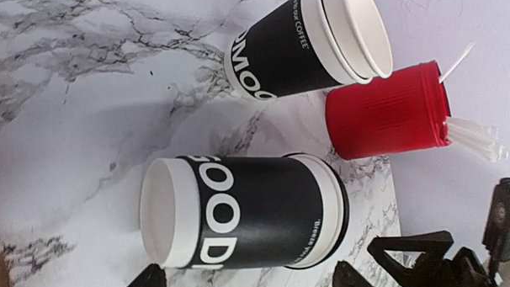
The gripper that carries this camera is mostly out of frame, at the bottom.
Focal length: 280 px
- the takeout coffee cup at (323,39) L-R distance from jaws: 0.049m right
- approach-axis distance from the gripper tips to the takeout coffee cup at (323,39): 0.120m
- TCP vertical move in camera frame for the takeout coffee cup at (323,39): Up
